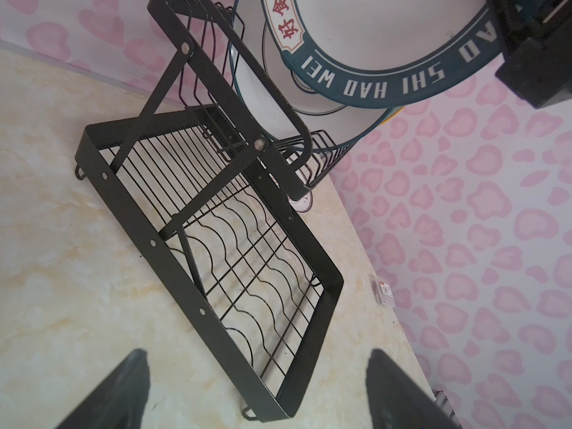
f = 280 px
To end up at the dish rack seen at (195, 180), does the plate seen at (383, 30) have to move farther from the camera or closer to it?
Answer: Farther
Horizontally, is the plate seen at (383, 30) to the left or right of the gripper in the frame?
Answer: Right
To put the plate seen at (383, 30) where the dish rack seen at (195, 180) is, should it go right or left in the photo?
Answer: Left
Retreating from the plate seen at (383, 30): gripper down or up in the image?
Answer: Down
Measured from the dish rack seen at (195, 180), is the plate seen at (383, 30) up or down in the camera frame?
Answer: Up
